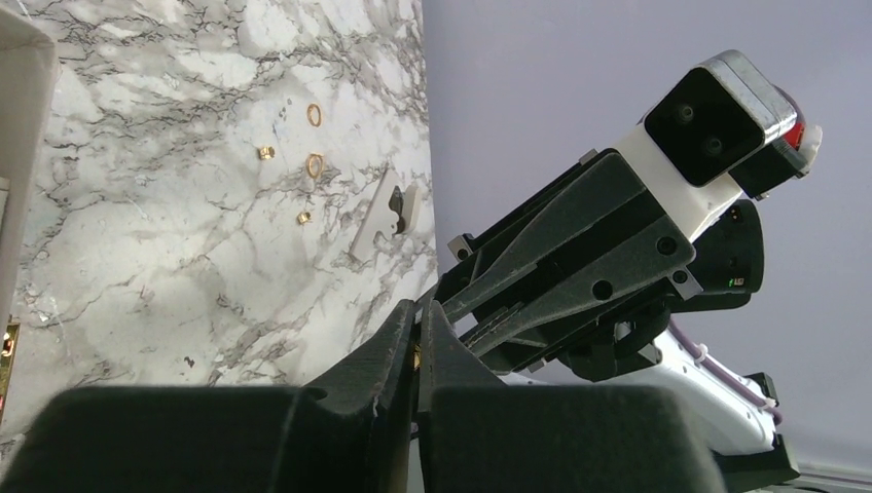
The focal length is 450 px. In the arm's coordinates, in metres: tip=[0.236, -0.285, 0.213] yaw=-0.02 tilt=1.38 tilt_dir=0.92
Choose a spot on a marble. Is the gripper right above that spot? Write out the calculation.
Marble: pixel (154, 257)
Going straight down, the gripper lands at: (22, 297)
Gap right in the image ≈ 0.067 m
Gap up in the image ≈ 0.021 m
Image right, in the arm's axes = (cos(yaw), sin(yaw)) = (cos(-0.02), sin(-0.02)) = (1.000, -0.020)
Image up, in the arm's axes = (-sin(yaw), cos(yaw)) = (0.020, 1.000)
Move = gap right · image right + gap up · image up = 0.067 · (1.000, -0.020) + 0.021 · (0.020, 1.000) = (0.067, 0.020) m
Target = tip + move = (0.236, -0.285) + (0.067, 0.020) = (0.303, -0.265) m
Length of the move = √(0.067² + 0.020²) = 0.070 m
Lined up (within 0.02 m)? 0.070 ≥ 0.02, so no
